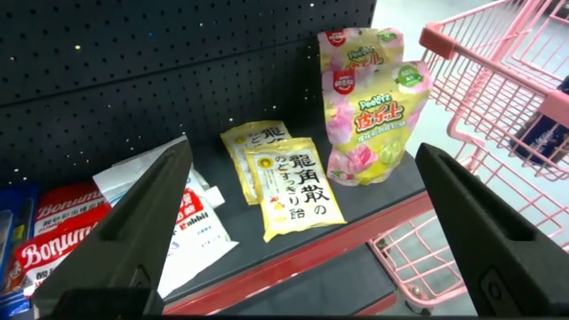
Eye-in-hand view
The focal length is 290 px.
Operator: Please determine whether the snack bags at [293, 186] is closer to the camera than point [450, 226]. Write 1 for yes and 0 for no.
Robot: 0
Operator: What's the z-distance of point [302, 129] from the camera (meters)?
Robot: I'd estimate 0.609 meters.
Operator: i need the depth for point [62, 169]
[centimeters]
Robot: Somewhere near 50.7 centimeters.
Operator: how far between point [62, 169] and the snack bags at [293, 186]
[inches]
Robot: Looks like 15.9 inches.
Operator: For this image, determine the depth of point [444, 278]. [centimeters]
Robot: It's 89.0 centimeters away.
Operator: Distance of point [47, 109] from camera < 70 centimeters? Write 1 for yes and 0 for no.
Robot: 1
